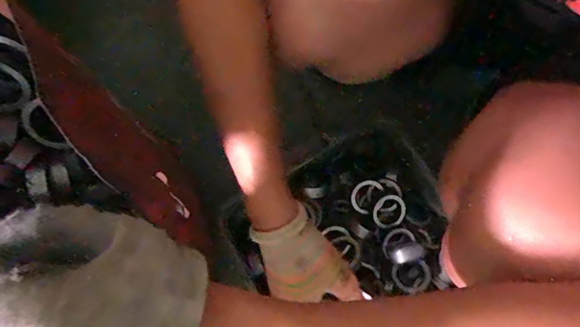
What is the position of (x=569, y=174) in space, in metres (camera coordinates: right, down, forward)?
(0.179, 0.007, 0.240)

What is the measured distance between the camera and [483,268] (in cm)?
26.3

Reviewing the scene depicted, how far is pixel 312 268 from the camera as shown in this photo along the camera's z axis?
32.6cm

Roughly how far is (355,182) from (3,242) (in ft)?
1.658

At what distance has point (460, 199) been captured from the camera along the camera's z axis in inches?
11.64

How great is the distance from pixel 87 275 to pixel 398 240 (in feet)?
1.620

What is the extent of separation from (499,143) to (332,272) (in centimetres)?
17.2

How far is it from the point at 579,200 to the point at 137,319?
0.827 ft

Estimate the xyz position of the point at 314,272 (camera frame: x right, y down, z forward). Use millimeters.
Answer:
(22, 93, 327)

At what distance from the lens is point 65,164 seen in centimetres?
38.2

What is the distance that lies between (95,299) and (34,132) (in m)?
0.286

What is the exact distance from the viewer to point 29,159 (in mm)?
361

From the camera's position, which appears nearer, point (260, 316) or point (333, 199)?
point (260, 316)

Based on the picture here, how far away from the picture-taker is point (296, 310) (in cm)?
19.0

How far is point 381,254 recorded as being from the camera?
1.837 feet

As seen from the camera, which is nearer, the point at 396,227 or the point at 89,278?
the point at 89,278

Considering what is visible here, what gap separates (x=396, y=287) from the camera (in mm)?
546

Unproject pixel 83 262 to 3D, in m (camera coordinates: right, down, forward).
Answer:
(-0.077, 0.037, 0.143)

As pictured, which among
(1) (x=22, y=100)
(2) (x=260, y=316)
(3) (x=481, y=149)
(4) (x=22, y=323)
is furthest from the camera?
(1) (x=22, y=100)

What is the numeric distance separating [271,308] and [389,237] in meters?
0.416

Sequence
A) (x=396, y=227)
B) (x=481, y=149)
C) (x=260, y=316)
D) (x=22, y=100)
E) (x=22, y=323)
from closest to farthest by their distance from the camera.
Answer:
1. (x=22, y=323)
2. (x=260, y=316)
3. (x=481, y=149)
4. (x=22, y=100)
5. (x=396, y=227)

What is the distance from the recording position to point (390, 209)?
23.18 inches

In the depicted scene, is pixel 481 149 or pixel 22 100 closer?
pixel 481 149
